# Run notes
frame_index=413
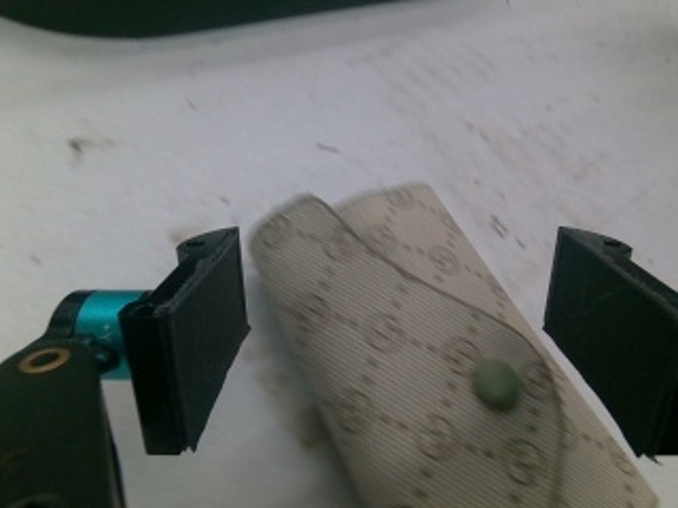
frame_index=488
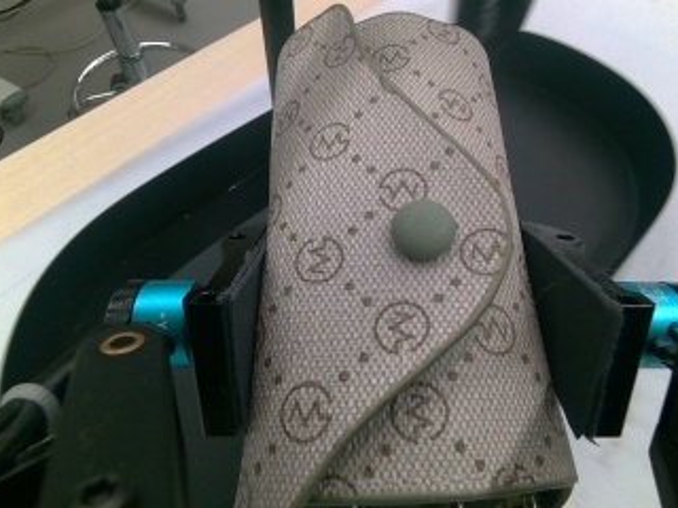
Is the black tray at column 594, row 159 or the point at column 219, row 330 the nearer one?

the point at column 219, row 330

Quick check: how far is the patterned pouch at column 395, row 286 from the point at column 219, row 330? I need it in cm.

3.1 cm

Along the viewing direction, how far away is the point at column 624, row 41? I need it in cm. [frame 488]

29.3 cm

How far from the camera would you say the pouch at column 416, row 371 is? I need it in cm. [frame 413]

11.1 cm

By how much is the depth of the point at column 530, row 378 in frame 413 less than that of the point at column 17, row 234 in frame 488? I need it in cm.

10.8 cm

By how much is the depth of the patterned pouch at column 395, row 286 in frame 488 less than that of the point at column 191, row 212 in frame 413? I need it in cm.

6.5 cm

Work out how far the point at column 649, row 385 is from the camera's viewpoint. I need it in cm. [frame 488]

17.0 cm

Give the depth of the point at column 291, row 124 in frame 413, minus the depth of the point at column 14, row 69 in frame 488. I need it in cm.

-113.0 cm

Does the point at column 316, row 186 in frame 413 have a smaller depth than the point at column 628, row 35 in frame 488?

yes

